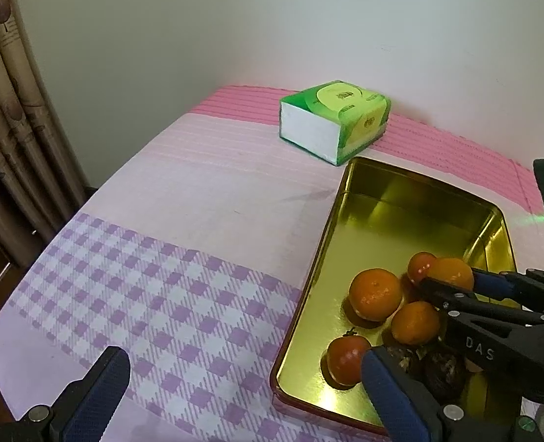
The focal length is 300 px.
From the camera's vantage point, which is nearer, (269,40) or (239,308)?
(239,308)

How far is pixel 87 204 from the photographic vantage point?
316 mm

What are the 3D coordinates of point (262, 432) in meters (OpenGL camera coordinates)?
(-0.004, -0.135, -0.161)

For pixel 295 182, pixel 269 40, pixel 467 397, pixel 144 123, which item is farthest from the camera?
pixel 144 123

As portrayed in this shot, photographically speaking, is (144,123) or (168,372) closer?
(168,372)

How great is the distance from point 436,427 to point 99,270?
0.935ft

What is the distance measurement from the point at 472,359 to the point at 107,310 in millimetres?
265

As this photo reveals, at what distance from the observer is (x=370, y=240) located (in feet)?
0.903

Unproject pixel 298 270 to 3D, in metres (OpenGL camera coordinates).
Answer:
(0.022, -0.041, -0.252)

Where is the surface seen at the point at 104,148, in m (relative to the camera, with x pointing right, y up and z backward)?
(-0.520, 0.247, -0.834)

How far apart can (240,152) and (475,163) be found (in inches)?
14.18

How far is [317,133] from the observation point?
353 millimetres

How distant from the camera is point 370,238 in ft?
0.907

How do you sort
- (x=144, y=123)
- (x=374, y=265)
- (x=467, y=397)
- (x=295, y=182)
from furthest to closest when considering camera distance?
(x=144, y=123) > (x=295, y=182) > (x=374, y=265) > (x=467, y=397)

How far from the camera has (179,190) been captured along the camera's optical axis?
326 mm

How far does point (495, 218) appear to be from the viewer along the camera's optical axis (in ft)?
0.829

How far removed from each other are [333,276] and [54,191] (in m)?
1.032

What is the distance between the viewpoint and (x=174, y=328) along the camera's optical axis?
212 millimetres

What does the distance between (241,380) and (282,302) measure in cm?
7.0

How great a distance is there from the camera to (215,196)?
1.045 ft

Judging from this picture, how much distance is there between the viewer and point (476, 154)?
413 millimetres

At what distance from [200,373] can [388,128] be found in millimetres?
434

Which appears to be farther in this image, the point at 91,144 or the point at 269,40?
the point at 91,144
